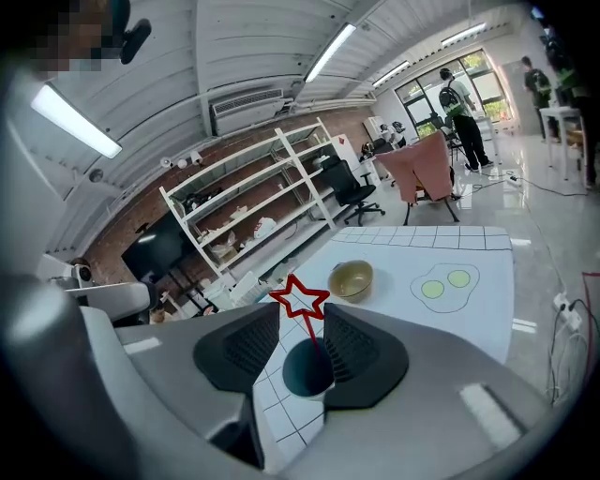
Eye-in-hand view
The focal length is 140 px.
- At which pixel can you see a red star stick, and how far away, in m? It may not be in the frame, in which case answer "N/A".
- (300, 298), 0.44 m
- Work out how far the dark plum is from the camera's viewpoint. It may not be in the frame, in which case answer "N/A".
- N/A
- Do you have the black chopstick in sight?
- no
